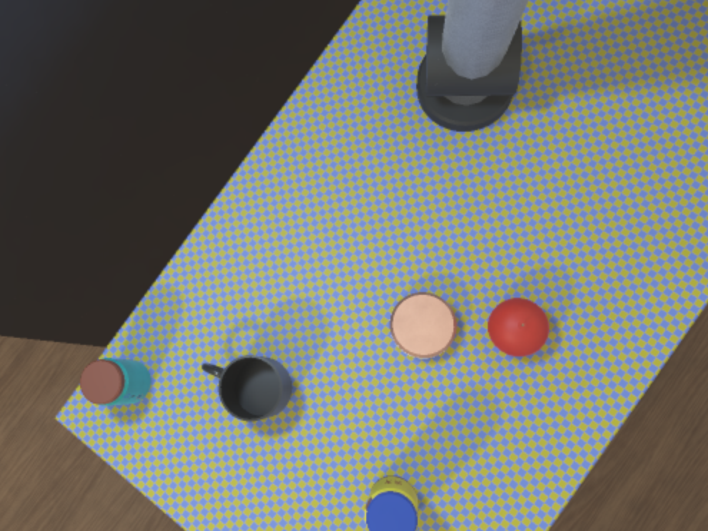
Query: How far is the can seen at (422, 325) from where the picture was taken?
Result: roughly 102.2 cm
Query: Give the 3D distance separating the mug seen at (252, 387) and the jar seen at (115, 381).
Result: roughly 19.1 cm
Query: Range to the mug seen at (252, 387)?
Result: roughly 105.5 cm
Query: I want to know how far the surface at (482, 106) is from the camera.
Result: roughly 105.9 cm
